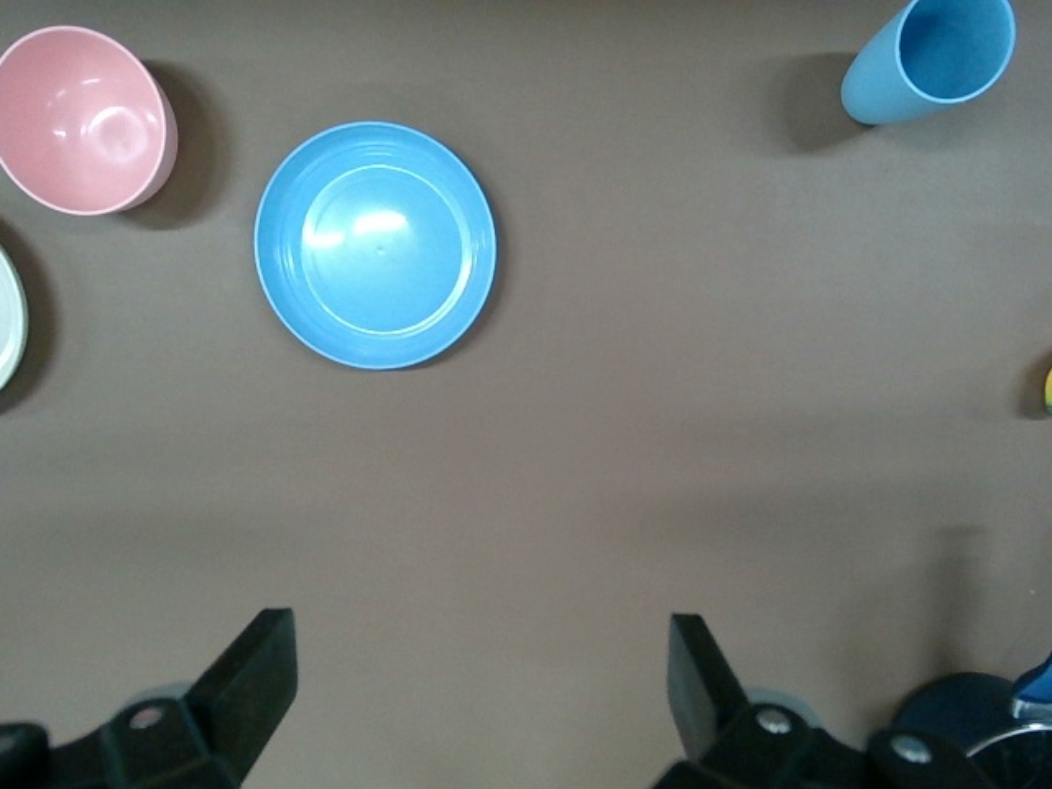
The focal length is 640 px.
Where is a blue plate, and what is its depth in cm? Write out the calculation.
Location: (373, 222)
Endpoints: (375, 122), (375, 369)
Size in pixels = 369 − 122 = 247 px
True size ≈ 20.0 cm
Distance = focal length × true size / size in pixels = 640 × 20.0 / 247 = 51.8 cm
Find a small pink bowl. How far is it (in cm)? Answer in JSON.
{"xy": [89, 138], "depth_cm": 51.8}
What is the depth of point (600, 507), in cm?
57.6
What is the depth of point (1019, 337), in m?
0.550
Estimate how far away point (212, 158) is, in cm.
53.2
